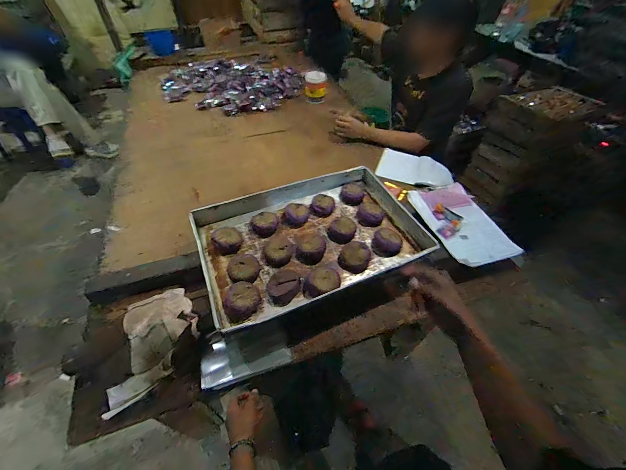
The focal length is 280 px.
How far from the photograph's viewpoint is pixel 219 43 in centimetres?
196.8

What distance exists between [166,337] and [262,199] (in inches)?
18.46

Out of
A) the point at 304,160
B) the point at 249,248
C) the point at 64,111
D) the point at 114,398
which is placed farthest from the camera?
the point at 64,111

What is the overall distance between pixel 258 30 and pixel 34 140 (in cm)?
182.7

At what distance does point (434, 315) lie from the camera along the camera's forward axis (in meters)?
0.471

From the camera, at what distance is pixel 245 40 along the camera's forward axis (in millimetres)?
1971

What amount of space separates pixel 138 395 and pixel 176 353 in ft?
0.329

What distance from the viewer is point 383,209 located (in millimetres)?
923

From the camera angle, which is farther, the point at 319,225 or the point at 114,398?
the point at 319,225

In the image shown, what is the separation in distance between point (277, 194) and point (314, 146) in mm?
349

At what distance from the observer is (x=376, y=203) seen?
940 millimetres

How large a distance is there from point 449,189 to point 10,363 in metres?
1.966

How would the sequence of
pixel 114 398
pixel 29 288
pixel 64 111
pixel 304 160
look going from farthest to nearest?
pixel 64 111 > pixel 29 288 > pixel 304 160 > pixel 114 398

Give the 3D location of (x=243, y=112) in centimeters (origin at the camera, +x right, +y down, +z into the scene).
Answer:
(-35.0, -61.7, 141.2)

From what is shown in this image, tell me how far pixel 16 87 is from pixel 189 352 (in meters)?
2.068

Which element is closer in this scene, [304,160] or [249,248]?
[249,248]

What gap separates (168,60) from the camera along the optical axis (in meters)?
1.902

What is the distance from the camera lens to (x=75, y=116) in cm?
186.1

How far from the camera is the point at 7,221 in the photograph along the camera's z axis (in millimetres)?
1689

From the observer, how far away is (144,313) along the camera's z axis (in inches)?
25.67

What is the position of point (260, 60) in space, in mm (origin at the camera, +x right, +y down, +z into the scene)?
(-356, -1187, 1915)

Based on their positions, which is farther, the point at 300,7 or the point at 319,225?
the point at 300,7

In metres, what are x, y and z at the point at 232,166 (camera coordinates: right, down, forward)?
(-0.316, -0.269, 1.107)
